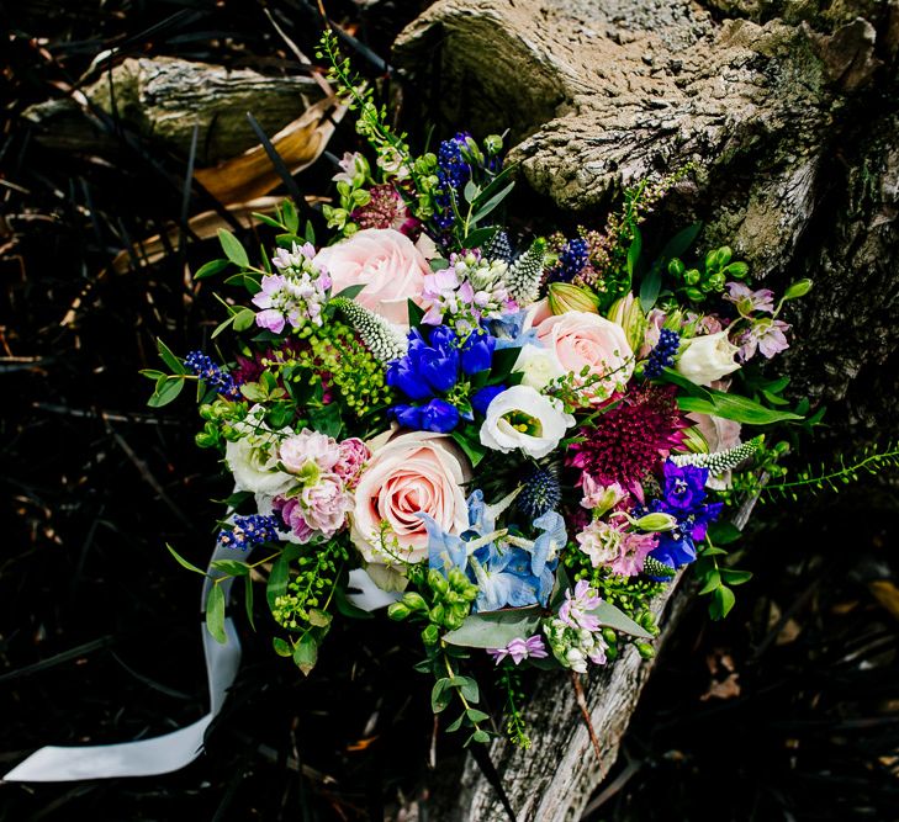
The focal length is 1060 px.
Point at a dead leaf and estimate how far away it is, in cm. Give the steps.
Pixel: (286, 144)
Edge pixels: (212, 195), (345, 110)
Size in pixels = √((345 − 212)² + (195 − 110)²) = 158 px
Actual size ≈ 10.4 cm
Depth = focal length × actual size / size in pixels = 1060 × 10.4 / 158 = 69.8 cm
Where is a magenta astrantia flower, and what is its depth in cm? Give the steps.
Pixel: (630, 438)
Edge pixels: (578, 482), (675, 401)
Size in pixels = √((675 − 578)² + (482 − 401)²) = 126 px
Actual size ≈ 5.9 cm
Depth = focal length × actual size / size in pixels = 1060 × 5.9 / 126 = 49.6 cm
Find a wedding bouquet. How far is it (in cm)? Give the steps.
Pixel: (476, 417)
Edge pixels: (146, 372), (777, 451)
Size in pixels = √((777 − 146)² + (451 − 372)²) = 636 px
Actual size ≈ 30.3 cm
Depth = focal length × actual size / size in pixels = 1060 × 30.3 / 636 = 50.5 cm
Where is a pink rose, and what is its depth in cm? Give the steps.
Pixel: (408, 496)
Edge pixels: (365, 560), (449, 438)
Size in pixels = √((449 − 365)² + (560 − 438)²) = 148 px
Actual size ≈ 6.8 cm
Depth = focal length × actual size / size in pixels = 1060 × 6.8 / 148 = 48.7 cm
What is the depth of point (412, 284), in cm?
51.7
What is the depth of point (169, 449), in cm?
72.2
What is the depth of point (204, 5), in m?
0.719
